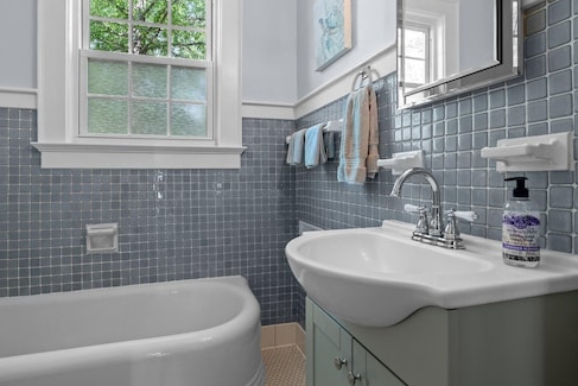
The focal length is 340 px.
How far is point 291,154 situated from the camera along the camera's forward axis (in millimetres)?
2085

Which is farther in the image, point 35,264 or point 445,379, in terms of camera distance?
point 35,264

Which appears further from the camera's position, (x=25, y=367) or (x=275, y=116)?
(x=275, y=116)

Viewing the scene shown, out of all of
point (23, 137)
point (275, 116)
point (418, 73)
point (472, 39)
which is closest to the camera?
point (472, 39)

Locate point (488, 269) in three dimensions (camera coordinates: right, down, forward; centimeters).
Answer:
(41, 15, 73)

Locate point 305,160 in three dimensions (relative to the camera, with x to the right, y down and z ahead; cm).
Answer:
(9, -18, 184)

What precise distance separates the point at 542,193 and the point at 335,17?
131 centimetres

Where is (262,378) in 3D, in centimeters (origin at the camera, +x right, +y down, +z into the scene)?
(-13, 89, 172)

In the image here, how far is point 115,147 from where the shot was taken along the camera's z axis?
6.31 feet

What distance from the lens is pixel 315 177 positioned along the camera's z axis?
2.03 metres

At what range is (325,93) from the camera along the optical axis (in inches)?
73.0

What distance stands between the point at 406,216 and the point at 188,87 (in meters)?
1.59

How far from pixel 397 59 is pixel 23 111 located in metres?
1.91

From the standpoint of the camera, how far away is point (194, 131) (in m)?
2.17

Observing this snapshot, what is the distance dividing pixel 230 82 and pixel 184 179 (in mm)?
680

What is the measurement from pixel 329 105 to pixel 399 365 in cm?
138

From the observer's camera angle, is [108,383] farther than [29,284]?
No

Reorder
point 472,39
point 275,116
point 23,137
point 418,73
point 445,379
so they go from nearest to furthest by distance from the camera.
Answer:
point 445,379
point 472,39
point 418,73
point 23,137
point 275,116

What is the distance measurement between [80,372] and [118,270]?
2.69 feet

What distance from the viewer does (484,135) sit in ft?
3.03

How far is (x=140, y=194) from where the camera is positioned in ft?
6.59

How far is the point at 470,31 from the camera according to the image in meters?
0.94

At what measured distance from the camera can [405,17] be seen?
1181 mm
